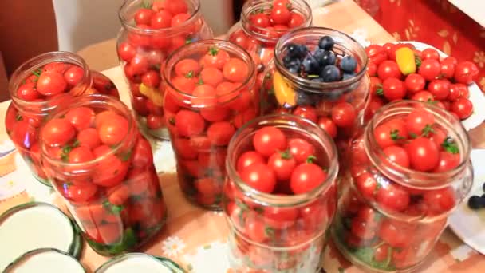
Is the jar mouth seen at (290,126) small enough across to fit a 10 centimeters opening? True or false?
True.
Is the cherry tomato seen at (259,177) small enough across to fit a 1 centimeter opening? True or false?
False.
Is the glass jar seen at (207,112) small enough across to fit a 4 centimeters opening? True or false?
False.
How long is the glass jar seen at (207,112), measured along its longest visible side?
13.5 centimeters.
